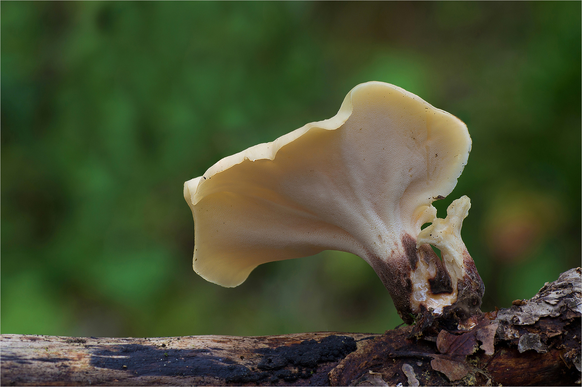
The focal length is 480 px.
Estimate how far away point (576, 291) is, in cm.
9.0
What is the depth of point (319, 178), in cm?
9.3
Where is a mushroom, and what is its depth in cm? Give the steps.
Location: (347, 201)
Edge pixels: (186, 201), (468, 203)
Size in pixels = sqrt((468 - 186)^2 + (203 - 201)^2) = 282 px
Real size ≈ 5.7 cm
Depth = focal length * real size / size in pixels = 480 * 5.7 / 282 = 9.7 cm
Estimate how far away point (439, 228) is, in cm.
9.5
